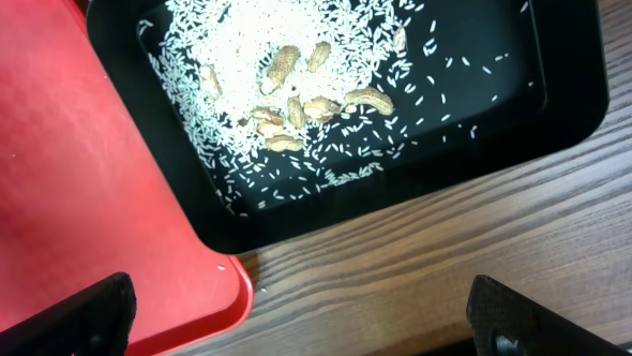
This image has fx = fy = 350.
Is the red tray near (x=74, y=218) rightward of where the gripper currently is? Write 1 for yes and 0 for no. 0
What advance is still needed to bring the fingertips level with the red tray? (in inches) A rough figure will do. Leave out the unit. 7
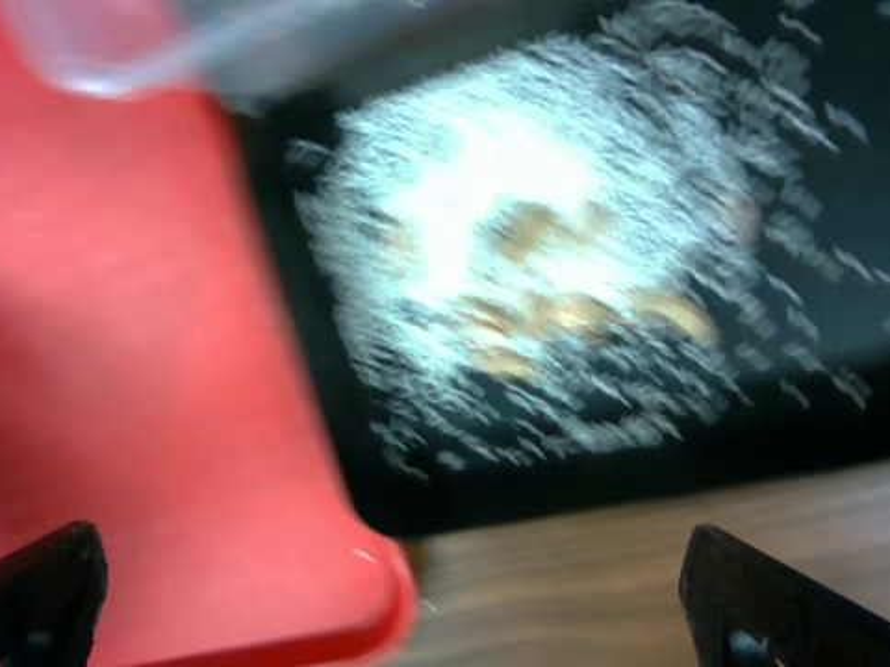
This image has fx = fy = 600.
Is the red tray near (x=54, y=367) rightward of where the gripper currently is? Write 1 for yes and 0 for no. 0
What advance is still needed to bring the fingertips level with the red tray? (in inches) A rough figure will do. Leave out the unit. 8
